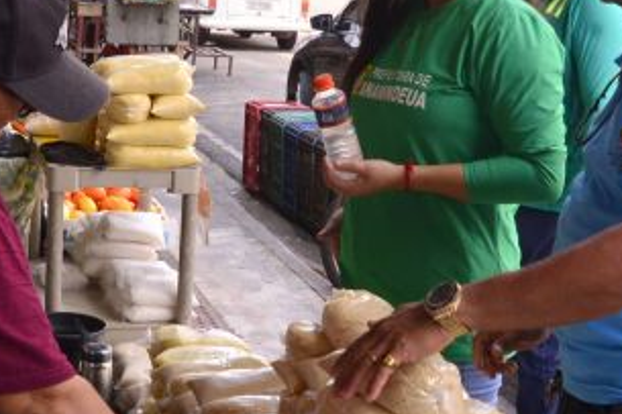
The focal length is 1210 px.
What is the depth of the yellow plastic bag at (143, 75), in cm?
436.7
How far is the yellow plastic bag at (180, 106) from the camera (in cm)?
439.5
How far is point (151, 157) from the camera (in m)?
4.375
